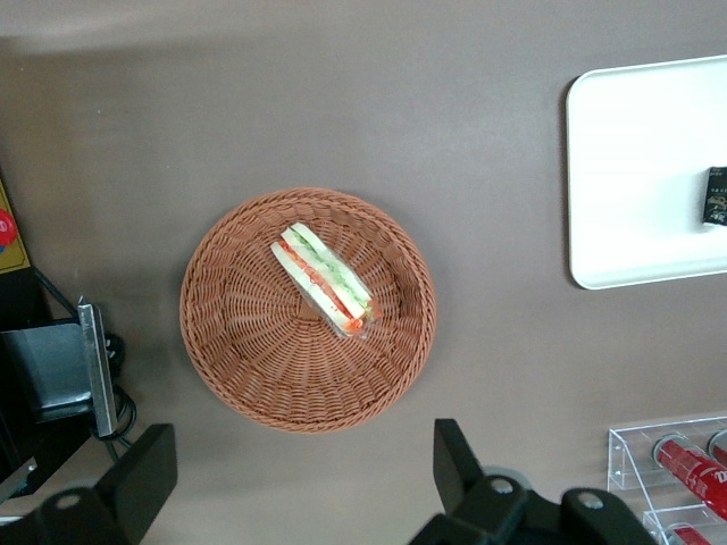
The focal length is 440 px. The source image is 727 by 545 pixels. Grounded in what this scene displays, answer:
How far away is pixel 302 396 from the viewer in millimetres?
564

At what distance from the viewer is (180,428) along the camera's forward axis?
58.8 cm

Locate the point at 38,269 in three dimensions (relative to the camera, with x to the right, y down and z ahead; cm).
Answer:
(-40.1, -1.1, 53.4)

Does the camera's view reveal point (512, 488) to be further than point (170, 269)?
No

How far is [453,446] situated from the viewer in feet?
0.414

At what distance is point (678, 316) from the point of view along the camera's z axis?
0.588 meters

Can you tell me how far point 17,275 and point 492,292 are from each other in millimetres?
568

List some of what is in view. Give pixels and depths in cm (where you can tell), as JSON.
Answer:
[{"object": "tray", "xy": [636, 170], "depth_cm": 54.2}, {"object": "sandwich", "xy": [320, 278], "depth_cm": 45.5}, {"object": "packet", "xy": [716, 196]}, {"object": "basket", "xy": [308, 310]}]

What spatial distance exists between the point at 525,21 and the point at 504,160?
0.512 feet

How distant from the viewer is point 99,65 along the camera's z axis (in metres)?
0.491

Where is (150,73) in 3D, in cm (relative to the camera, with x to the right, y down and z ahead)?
(-24.5, -23.2, 49.5)

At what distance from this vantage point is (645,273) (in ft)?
1.872

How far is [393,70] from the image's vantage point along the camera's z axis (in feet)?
1.661

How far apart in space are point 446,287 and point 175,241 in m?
0.342

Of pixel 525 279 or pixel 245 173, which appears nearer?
pixel 245 173

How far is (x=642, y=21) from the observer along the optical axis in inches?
19.98

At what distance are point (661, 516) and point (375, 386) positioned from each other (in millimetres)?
490

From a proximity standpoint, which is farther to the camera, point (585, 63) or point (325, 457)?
point (325, 457)
